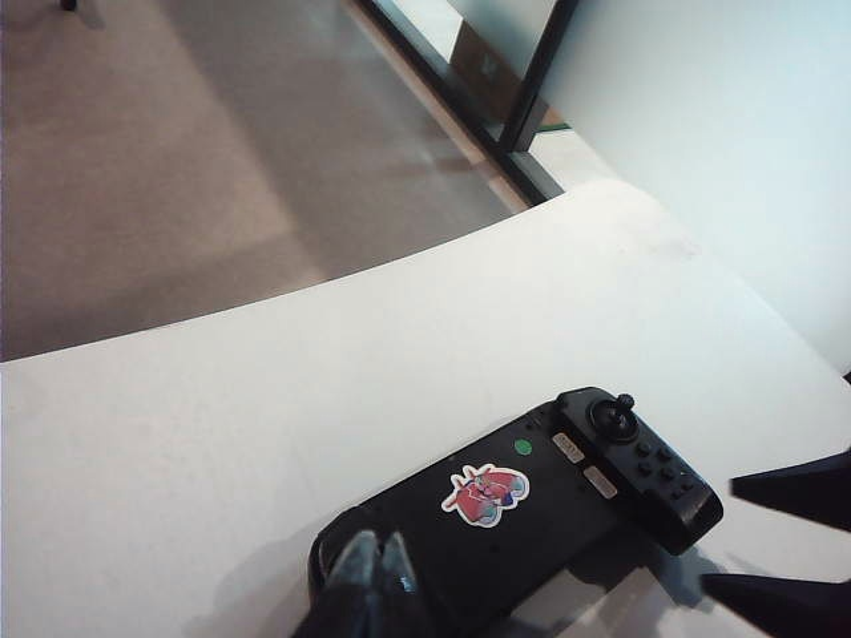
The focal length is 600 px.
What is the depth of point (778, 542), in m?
0.387
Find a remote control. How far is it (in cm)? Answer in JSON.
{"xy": [497, 515], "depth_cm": 31.1}
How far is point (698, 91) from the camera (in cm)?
112.9
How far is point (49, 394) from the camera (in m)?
0.307
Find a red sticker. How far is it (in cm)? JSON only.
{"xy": [488, 491], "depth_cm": 32.0}
